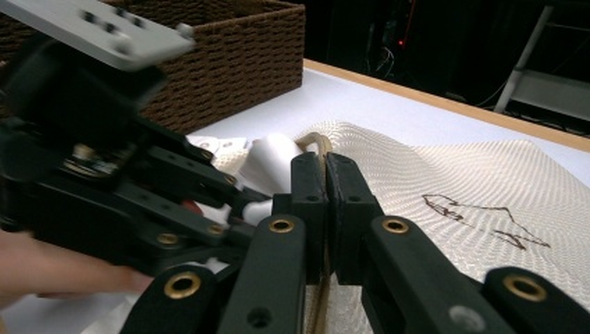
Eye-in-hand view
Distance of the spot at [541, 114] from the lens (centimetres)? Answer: roughly 137.8 centimetres
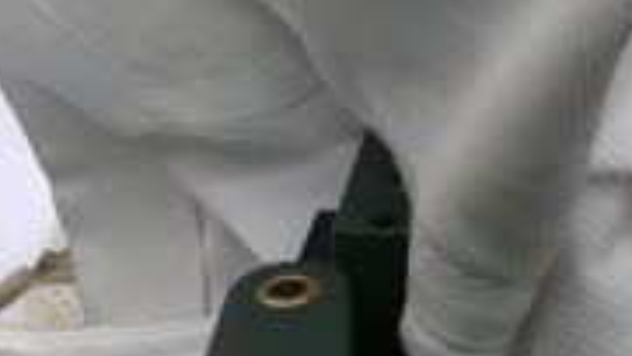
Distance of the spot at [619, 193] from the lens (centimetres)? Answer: roughly 7.1 centimetres
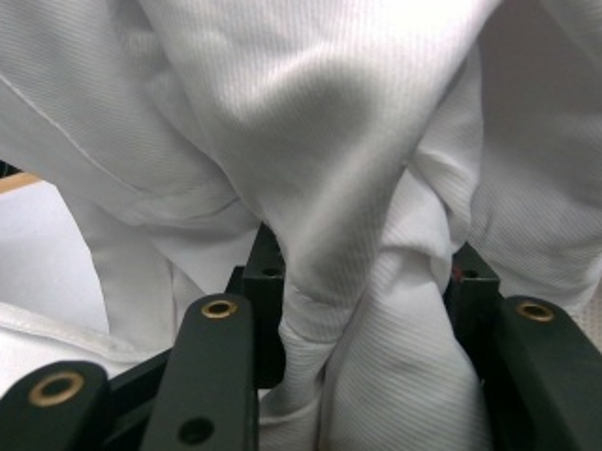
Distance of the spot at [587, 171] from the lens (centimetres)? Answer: roughly 8.4 centimetres
